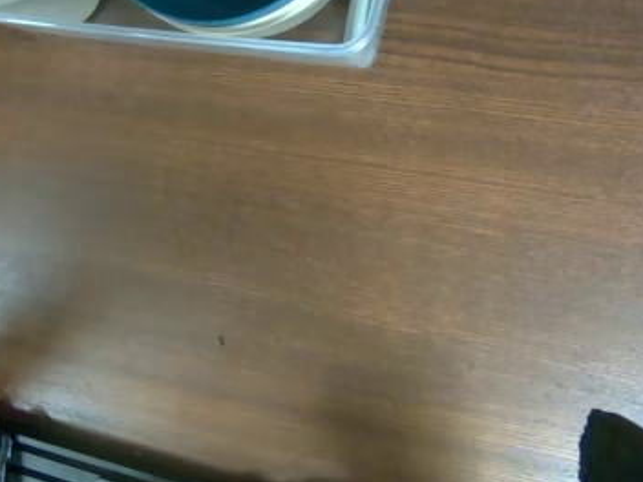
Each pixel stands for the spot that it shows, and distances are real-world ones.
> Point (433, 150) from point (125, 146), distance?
231 millimetres
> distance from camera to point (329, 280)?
423 millimetres
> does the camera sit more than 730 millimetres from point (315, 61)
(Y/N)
N
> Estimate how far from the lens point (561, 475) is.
402 millimetres
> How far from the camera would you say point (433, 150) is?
403 millimetres
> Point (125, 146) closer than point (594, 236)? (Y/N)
N
